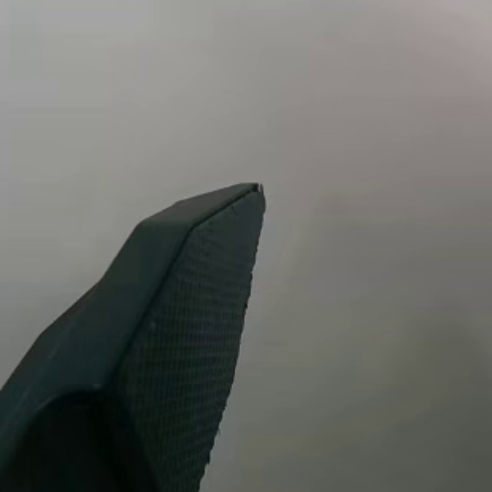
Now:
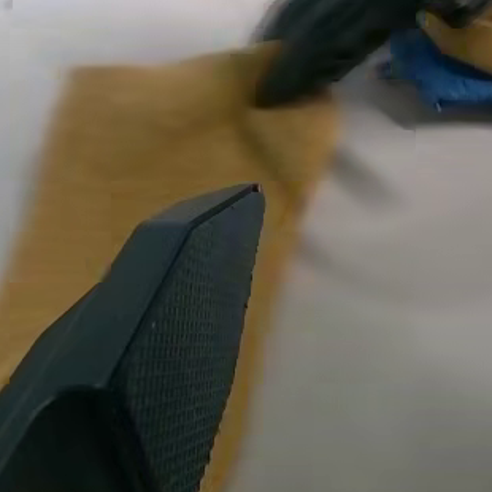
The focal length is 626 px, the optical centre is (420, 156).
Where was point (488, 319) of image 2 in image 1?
out of view
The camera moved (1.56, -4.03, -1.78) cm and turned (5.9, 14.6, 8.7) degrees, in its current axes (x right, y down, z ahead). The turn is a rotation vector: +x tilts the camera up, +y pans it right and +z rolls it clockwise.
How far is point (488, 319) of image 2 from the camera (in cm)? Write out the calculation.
Same point in image 1: out of view, so can't triangulate
Depth ≈ 18.1 cm
